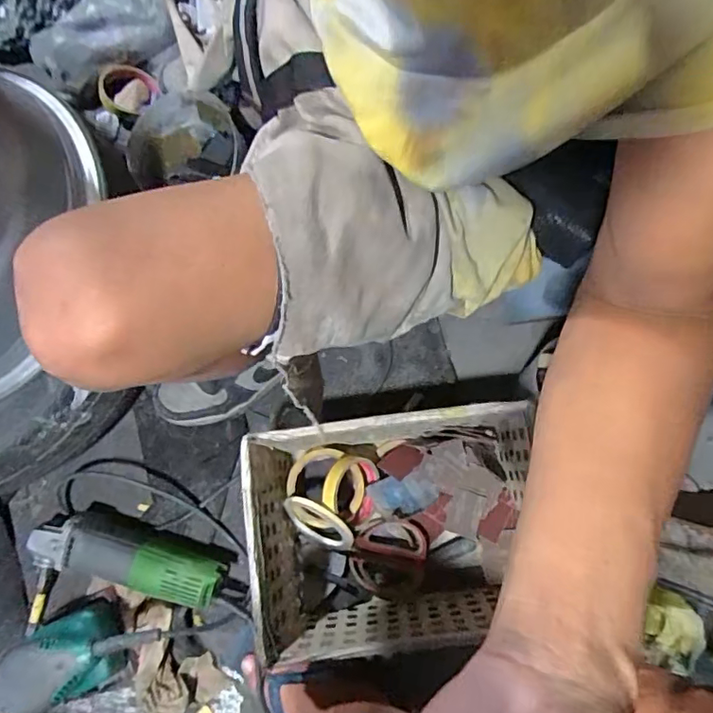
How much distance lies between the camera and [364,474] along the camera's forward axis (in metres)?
0.690

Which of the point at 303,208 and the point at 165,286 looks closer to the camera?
the point at 165,286

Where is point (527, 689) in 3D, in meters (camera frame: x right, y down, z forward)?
(0.064, 0.124, 0.203)

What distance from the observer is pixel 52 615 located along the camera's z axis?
695 millimetres

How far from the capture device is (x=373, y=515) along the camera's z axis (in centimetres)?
69.3

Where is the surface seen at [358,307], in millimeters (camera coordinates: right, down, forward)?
(2, -35, 390)

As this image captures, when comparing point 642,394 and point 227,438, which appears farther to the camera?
point 227,438

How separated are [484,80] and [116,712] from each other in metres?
0.803

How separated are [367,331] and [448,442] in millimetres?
322

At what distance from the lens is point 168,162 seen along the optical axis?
77.0 centimetres

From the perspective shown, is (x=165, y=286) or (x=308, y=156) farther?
(x=308, y=156)

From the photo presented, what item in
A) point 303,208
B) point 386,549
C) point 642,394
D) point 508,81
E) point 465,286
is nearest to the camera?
point 508,81

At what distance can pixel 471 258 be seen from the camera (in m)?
0.409

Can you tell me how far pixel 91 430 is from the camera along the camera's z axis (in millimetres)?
669

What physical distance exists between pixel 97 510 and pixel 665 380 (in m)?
0.707

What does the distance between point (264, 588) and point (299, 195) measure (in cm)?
42.4

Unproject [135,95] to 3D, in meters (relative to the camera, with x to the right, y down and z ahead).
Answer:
(-0.334, -0.395, 0.821)

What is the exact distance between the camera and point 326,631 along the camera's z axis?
615 mm

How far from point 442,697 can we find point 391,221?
27.0 centimetres

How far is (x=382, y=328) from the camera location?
1.376 ft

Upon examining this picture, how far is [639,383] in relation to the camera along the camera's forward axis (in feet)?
0.939

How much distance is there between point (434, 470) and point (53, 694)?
1.593 ft

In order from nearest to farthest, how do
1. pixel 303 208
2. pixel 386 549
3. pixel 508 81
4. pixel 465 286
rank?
1. pixel 508 81
2. pixel 303 208
3. pixel 465 286
4. pixel 386 549
